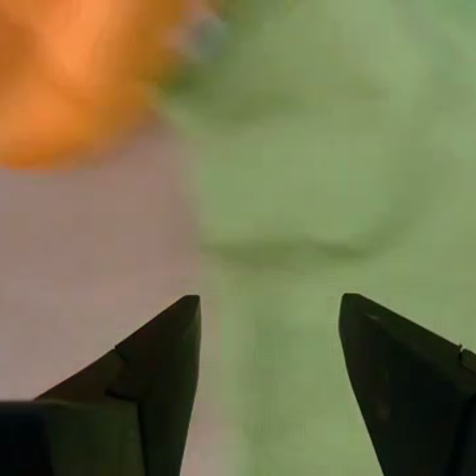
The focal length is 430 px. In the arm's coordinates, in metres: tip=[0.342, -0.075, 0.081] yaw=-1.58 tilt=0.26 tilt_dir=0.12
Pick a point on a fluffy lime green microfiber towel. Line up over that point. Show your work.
Fluffy lime green microfiber towel: at (403, 126)
Spot straight below the gripper: (253, 266)
Gap right in the image ≈ 0.065 m
Gap up in the image ≈ 0.063 m
Image right, in the arm's axes = (cos(yaw), sin(yaw)) = (cos(-1.58), sin(-1.58)) = (-0.009, -1.000)
Image up, in the arm's axes = (-sin(yaw), cos(yaw)) = (1.000, -0.009)
Move = gap right · image right + gap up · image up = 0.065 · (-0.009, -1.000) + 0.063 · (1.000, -0.009) = (0.062, -0.066) m
New position = tip + move = (0.342, -0.075) + (0.062, -0.066) = (0.404, -0.141) m
Length of the move = √(0.062² + (-0.066)²) = 0.091 m
Lined up already (within 0.02 m)? 0.091 ≥ 0.02, so no
